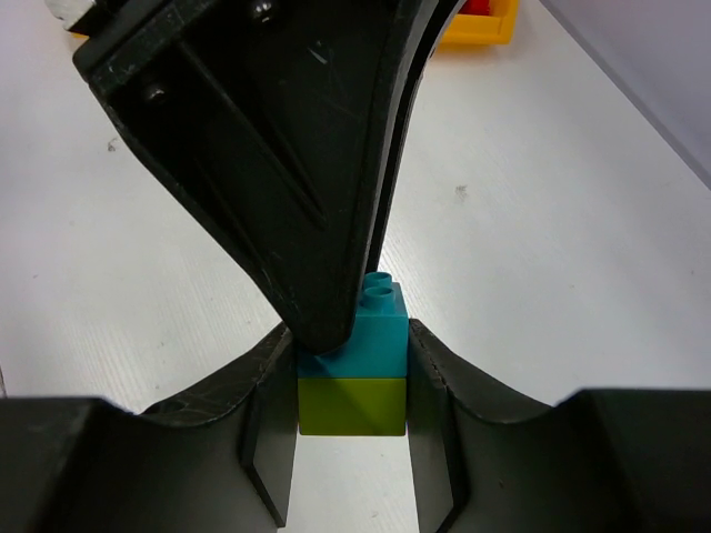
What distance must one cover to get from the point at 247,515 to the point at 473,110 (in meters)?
0.492

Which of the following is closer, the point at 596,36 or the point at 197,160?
the point at 197,160

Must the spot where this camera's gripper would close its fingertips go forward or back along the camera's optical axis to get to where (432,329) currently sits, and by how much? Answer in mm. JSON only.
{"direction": "forward", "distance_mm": 239}

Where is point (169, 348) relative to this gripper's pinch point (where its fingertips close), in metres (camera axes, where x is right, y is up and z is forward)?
(-0.153, -0.049, 0.216)

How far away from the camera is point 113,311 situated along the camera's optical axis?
0.373 metres

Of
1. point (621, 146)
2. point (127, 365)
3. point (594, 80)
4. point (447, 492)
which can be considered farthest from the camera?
point (594, 80)

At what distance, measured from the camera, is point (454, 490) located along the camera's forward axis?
0.215 feet

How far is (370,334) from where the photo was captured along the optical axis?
12.3 cm

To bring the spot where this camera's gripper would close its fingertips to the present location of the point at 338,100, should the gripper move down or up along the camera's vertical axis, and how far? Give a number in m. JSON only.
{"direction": "up", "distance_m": 0.055}

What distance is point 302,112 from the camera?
93 mm

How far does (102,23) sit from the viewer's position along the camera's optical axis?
0.084 m

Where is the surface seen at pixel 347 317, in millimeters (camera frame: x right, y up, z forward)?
(-1, -14, 114)

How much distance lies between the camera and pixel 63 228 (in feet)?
1.310

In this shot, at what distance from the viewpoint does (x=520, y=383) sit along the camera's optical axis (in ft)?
1.230

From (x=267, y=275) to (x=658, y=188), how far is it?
50.7cm

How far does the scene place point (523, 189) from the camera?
1.485 feet

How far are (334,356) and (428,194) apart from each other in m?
0.342

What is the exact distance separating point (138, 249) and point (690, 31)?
1.976 feet

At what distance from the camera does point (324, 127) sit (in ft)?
0.308

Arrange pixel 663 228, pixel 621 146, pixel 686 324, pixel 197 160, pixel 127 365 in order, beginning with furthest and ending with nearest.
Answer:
pixel 621 146
pixel 663 228
pixel 686 324
pixel 127 365
pixel 197 160

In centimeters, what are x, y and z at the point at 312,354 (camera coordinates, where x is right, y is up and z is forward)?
(-1.1, -2.5, 12.3)

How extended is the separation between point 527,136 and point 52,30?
545 millimetres

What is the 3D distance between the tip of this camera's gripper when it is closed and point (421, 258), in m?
0.274

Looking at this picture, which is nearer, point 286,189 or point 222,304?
point 286,189

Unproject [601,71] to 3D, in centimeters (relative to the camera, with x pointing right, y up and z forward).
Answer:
(30.4, 23.5, 52.7)

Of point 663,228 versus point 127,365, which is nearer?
point 127,365

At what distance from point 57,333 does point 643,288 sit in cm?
53.3
